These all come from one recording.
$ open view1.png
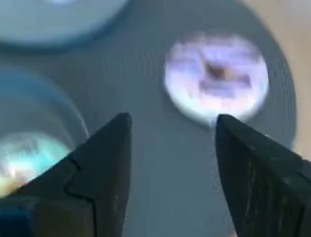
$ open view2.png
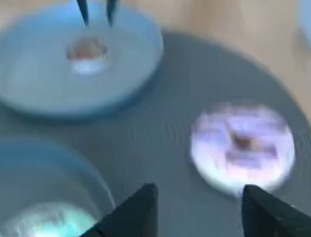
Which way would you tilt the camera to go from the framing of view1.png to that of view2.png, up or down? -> up
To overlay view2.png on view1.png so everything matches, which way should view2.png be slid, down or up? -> up
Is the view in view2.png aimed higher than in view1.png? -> yes
